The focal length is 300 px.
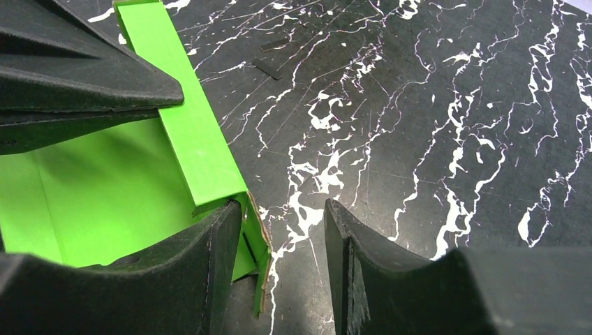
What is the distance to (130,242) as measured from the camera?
7.55 inches

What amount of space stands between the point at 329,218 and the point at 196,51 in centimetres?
22.1

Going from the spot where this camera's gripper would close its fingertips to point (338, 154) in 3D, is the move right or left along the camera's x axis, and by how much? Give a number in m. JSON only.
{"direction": "right", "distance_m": 0.041}

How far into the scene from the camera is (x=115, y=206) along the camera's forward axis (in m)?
0.199

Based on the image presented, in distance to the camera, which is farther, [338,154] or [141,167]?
[338,154]

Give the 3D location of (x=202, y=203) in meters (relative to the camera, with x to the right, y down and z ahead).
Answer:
(-0.038, 0.013, 0.123)

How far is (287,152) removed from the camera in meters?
0.238

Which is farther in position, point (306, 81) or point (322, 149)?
point (306, 81)

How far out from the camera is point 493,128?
0.280 metres

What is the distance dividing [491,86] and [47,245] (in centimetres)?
39.4

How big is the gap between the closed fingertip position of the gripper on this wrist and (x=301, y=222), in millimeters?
69

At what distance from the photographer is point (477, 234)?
22.8cm

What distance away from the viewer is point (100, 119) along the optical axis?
0.131 meters

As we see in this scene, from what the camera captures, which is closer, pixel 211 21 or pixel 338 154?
pixel 338 154

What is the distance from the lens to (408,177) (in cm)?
24.3

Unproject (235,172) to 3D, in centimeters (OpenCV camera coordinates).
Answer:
(-2.7, 0.1, 13.3)

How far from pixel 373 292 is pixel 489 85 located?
1.067 feet

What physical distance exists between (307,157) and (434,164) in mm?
108

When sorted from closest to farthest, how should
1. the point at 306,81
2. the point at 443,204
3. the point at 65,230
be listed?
the point at 65,230 → the point at 443,204 → the point at 306,81

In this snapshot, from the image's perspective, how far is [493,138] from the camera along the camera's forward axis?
0.901ft

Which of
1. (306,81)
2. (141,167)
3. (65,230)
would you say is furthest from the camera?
(306,81)

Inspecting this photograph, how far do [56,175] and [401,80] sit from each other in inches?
11.51

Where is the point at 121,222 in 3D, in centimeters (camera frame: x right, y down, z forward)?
(-11.4, 3.4, 19.6)

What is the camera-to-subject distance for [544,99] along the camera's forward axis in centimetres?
30.8

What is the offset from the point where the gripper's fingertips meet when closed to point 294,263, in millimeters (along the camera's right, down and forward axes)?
(6, 44, 52)

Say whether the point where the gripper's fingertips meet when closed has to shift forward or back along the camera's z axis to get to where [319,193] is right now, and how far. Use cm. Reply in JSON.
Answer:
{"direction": "forward", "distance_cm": 7.7}

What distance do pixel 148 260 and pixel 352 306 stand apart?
0.054 metres
